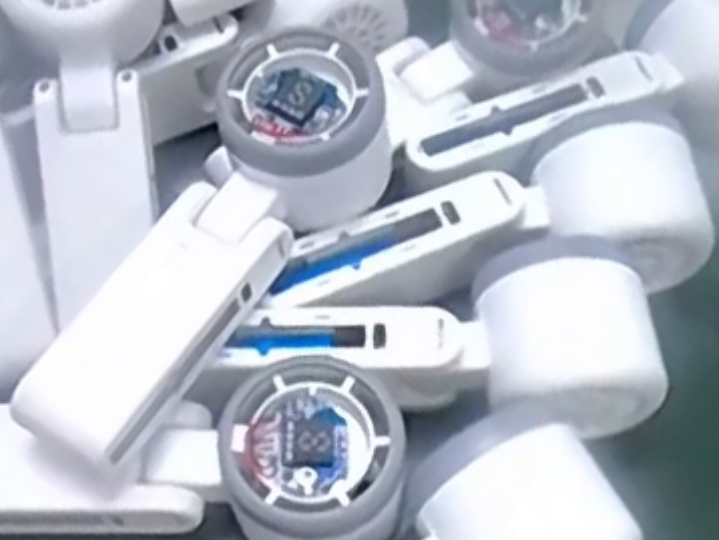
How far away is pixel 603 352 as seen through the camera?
38.6 centimetres

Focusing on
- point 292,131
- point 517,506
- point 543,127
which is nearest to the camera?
point 517,506

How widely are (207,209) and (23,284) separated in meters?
0.077

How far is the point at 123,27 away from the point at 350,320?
0.445ft

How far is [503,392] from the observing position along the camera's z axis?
389 mm

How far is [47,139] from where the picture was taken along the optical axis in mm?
418

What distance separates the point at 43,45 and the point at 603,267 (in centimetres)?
21.1

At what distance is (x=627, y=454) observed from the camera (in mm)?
420

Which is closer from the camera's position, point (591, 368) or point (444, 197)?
point (591, 368)

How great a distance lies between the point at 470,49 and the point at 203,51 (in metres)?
0.105

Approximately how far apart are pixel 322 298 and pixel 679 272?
0.426ft

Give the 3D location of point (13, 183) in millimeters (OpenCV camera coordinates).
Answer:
(-125, -31, 417)

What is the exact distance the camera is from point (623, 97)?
45.2 centimetres

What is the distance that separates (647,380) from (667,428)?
44mm

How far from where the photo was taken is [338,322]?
400 millimetres

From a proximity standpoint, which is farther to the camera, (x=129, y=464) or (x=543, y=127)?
(x=543, y=127)

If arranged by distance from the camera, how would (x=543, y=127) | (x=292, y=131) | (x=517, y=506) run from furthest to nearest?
(x=543, y=127), (x=292, y=131), (x=517, y=506)

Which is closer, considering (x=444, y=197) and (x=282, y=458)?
(x=282, y=458)

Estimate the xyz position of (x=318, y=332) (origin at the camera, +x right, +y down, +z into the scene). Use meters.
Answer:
(-0.014, 0.021, 0.400)

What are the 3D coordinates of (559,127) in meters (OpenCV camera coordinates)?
(0.074, -0.053, 0.442)

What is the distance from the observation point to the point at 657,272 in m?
0.434

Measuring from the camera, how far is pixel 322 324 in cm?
39.9

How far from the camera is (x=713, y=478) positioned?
41.7 centimetres
